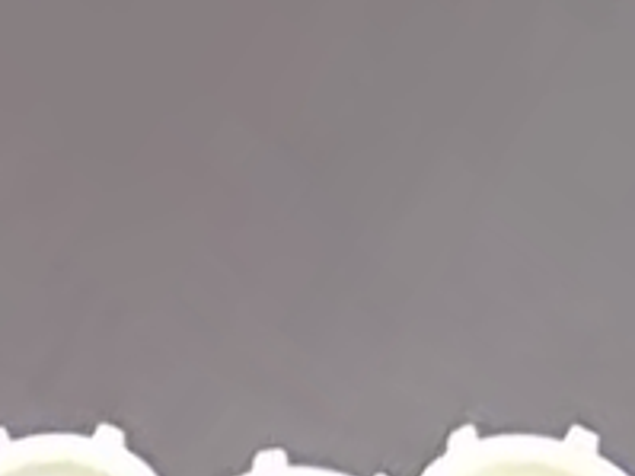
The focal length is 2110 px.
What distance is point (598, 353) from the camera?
581 millimetres

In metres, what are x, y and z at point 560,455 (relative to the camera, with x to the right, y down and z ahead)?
(0.060, 0.054, 0.531)

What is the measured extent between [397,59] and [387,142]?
42 millimetres

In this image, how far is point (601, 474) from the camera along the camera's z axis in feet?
1.734

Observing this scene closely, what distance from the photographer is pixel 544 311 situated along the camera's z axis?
1.956ft

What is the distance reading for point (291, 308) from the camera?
0.593m

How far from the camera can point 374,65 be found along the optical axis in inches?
26.68

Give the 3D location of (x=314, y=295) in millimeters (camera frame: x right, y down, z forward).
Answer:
(-1, 16, 598)

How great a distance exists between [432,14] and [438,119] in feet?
0.190

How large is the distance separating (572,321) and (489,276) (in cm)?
2.9

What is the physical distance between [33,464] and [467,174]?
0.177 metres

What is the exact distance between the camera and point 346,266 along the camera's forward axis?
0.608m

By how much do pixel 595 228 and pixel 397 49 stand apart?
102 millimetres

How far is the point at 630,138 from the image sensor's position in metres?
0.651

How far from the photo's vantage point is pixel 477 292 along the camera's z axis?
0.601 m

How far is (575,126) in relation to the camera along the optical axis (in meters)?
0.656

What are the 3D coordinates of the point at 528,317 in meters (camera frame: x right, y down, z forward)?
(0.058, 0.022, 0.594)
